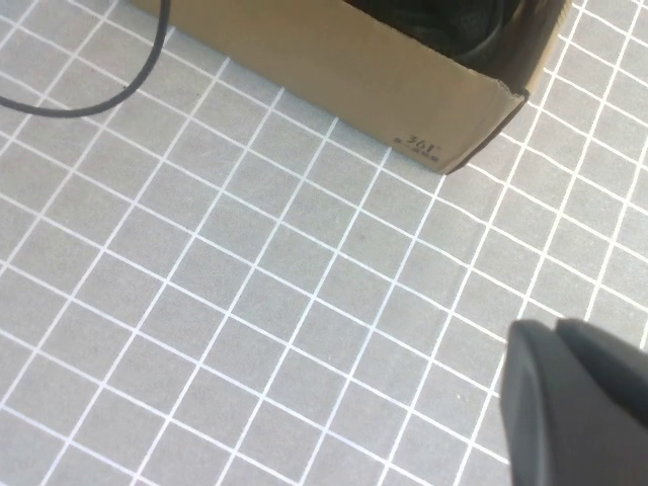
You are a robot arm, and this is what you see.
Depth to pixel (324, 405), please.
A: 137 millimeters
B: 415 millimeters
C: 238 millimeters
B: 415 millimeters
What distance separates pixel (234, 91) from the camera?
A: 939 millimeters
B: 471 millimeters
B: 471 millimeters
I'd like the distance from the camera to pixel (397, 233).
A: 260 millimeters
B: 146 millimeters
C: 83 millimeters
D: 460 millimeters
D: 460 millimeters
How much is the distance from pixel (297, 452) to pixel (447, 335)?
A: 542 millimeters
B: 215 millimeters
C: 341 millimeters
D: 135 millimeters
D: 135 millimeters
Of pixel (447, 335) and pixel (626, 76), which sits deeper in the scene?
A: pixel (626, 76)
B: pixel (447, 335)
A: pixel (626, 76)
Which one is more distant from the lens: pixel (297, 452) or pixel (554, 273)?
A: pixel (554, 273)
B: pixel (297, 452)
A: pixel (554, 273)
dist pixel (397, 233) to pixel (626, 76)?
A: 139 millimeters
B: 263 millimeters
B: 263 millimeters
